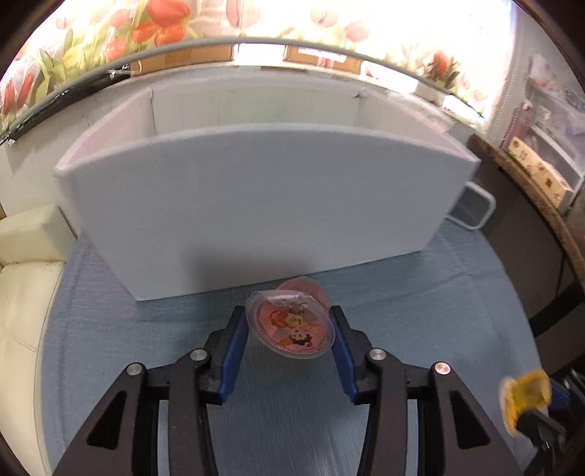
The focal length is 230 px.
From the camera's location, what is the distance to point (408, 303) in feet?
0.579

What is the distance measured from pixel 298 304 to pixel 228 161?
0.074 m

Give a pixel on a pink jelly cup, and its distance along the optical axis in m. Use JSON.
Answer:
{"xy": [291, 326], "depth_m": 0.106}

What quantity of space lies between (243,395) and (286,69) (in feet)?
1.558

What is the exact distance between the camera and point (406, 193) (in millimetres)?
135

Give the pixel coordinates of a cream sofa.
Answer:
(26, 293)

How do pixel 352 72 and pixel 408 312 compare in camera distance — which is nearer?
pixel 408 312

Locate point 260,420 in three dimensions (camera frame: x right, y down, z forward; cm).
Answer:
(-1.8, 10.3, 11.1)

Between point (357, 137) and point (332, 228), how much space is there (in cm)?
6.4

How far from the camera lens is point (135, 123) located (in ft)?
0.501

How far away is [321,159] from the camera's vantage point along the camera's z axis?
0.325 feet

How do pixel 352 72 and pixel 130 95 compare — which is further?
pixel 352 72

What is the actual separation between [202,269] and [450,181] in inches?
7.61

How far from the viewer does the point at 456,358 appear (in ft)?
0.473

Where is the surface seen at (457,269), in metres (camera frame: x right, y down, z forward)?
(0.198, 0.019, 0.211)

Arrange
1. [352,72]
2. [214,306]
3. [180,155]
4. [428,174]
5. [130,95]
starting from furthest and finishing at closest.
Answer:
[352,72] → [130,95] → [214,306] → [428,174] → [180,155]

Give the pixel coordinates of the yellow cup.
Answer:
[527, 399]

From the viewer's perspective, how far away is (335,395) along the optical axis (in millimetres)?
126

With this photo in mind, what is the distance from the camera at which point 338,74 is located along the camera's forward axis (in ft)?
1.090

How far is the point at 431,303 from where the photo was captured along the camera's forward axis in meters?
0.179

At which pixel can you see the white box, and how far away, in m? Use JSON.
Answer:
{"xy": [256, 205], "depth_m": 0.111}
